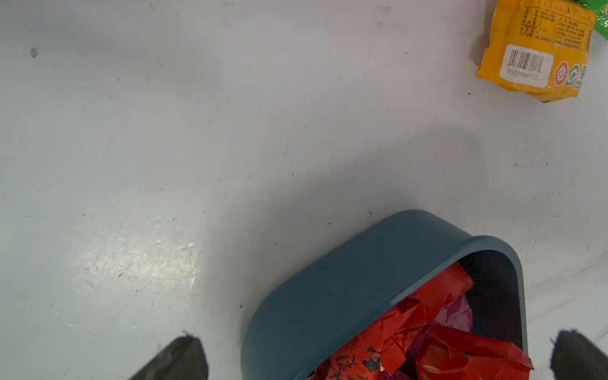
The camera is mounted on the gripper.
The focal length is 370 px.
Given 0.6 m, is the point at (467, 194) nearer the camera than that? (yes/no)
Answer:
yes
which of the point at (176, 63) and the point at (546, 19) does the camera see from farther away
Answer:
the point at (546, 19)
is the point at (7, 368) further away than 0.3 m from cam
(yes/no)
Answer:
no
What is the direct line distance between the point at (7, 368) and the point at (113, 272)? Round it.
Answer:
0.05 m
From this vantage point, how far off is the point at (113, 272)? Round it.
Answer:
0.18 m
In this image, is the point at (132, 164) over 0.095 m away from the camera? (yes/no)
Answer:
yes
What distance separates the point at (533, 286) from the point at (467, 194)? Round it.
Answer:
0.16 m
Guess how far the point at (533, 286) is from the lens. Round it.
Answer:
0.35 m
